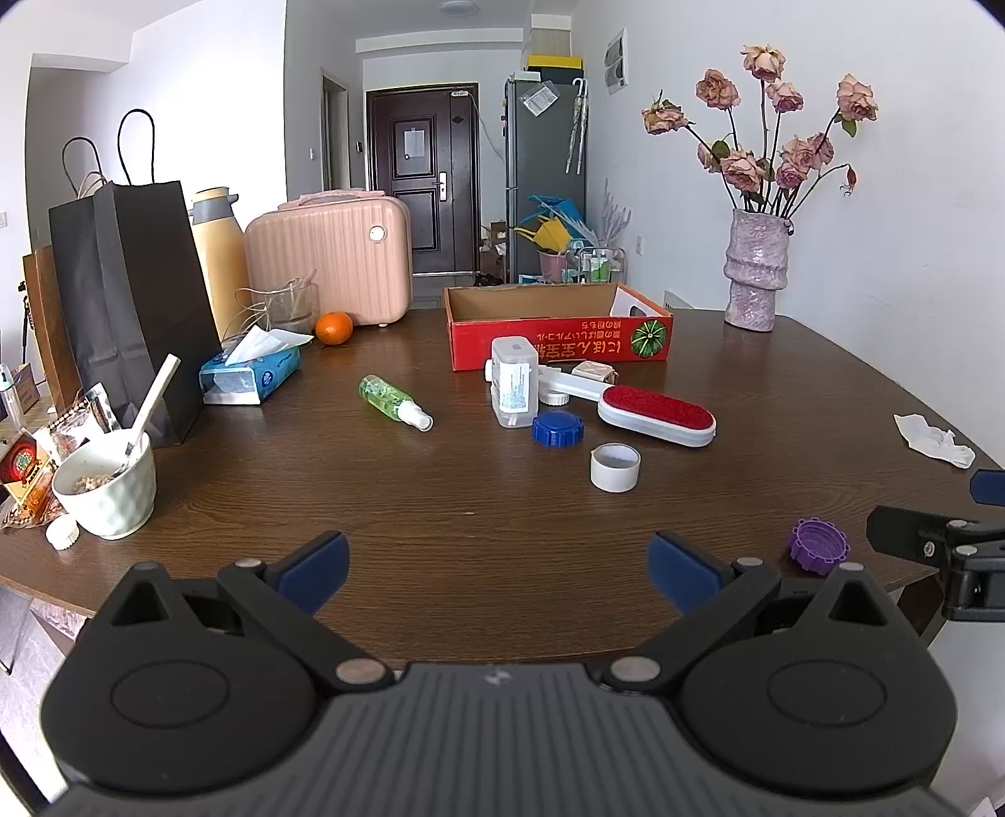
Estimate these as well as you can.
Measuring horizontal pixel position from the image's left edge, is the white tape roll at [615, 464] nearer to that edge than the tissue pack?
Options: yes | no
no

Suppose scene points in front of the lens get negative z values. Which object's z is the minimum of the two, the purple cap at [818, 545] or the flower vase?
Options: the flower vase | the purple cap
the flower vase

Sliding the white tape roll away from the tissue pack? Push it right or left, as the camera sees it?
Options: left | right
right

After swapping the positions of the white bottle at [514, 359] and the flower vase in an editor, which side of the white bottle at [514, 359] is the flower vase on, right or left?
Options: right | left
left

If the lens is focused on the flower vase, should I tell the photographer to turn the focus farther or nearer to sharpen the white bottle at [514, 359]?
Options: nearer | farther
nearer

If the flower vase were slid straight up to the top edge of the photo, would it still be in the left half?
Options: yes | no
no

